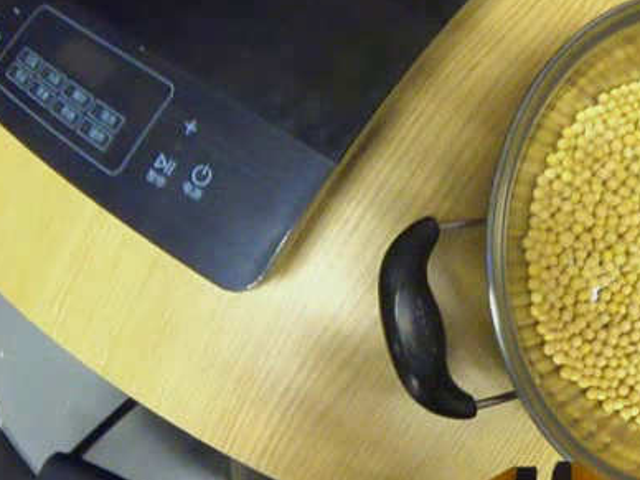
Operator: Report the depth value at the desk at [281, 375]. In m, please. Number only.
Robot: 0.233
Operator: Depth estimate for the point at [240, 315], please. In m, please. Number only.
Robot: 0.237
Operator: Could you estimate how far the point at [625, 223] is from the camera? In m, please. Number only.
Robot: 0.210
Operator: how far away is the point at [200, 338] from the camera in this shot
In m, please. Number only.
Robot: 0.239
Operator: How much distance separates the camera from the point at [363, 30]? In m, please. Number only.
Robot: 0.191
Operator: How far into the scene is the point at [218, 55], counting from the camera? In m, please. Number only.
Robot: 0.195
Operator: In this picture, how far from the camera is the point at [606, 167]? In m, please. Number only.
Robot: 0.211
